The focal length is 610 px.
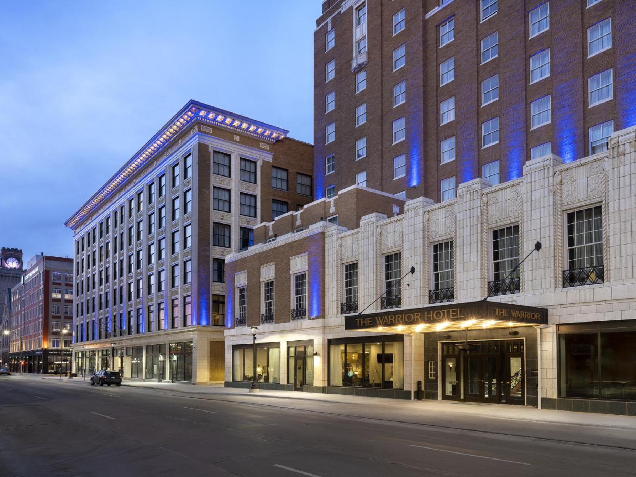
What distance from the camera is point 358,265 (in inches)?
1510

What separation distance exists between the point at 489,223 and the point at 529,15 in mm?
17161

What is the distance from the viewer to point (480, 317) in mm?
24908

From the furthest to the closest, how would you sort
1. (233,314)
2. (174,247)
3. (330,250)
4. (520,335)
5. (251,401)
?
(174,247) → (233,314) → (330,250) → (251,401) → (520,335)

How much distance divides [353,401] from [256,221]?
34.9 meters

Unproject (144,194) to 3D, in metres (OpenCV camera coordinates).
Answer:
(-20.45, -5.22, 71.53)

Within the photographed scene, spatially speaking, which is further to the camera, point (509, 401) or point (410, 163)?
point (410, 163)

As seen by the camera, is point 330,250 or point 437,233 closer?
point 437,233

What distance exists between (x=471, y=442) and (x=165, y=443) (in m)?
8.52

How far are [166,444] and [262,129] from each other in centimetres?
5133

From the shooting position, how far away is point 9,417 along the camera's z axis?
2542cm

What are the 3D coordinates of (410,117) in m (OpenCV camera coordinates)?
(7.05, -9.18, 46.59)

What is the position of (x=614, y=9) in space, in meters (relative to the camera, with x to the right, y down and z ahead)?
(16.72, -12.94, 34.89)

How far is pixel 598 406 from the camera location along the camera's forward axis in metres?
24.9

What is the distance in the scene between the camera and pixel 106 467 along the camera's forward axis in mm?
13328

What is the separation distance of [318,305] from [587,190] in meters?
19.7

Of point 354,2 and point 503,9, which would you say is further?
point 354,2

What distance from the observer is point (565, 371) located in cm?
2645

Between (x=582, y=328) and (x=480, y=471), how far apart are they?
15403 mm

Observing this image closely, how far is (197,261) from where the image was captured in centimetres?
5970

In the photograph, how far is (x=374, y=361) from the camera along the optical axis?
3636cm

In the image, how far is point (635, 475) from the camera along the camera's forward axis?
489 inches

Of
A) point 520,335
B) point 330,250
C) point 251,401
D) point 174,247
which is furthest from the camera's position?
point 174,247
